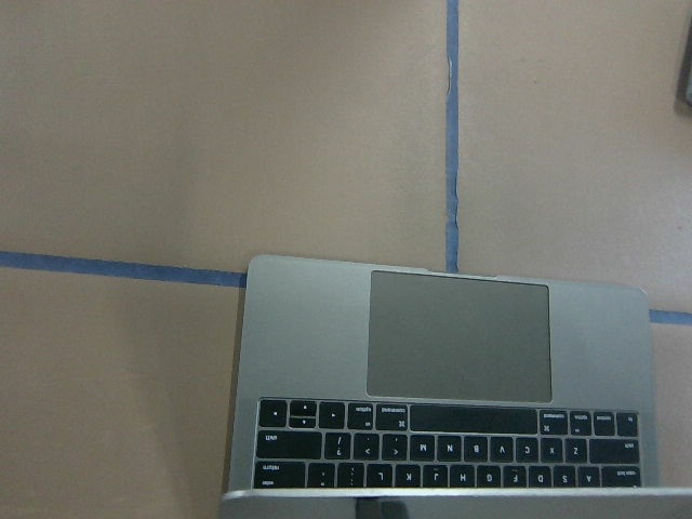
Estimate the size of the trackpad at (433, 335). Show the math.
Actual size ≈ 13.6 cm
Endpoints: (369, 333), (550, 341)
Size in pixels = √((550 − 369)² + (341 − 333)²) = 181 px
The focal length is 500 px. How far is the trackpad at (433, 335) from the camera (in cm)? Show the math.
Depth = focal length × actual size / size in pixels = 500 × 13.6 / 181 = 37.6 cm
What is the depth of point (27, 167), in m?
0.330
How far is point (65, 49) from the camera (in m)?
0.350
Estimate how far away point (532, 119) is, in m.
0.413
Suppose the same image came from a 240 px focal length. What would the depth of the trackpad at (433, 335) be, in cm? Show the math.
Depth = focal length × actual size / size in pixels = 240 × 13.6 / 181 = 18.0 cm
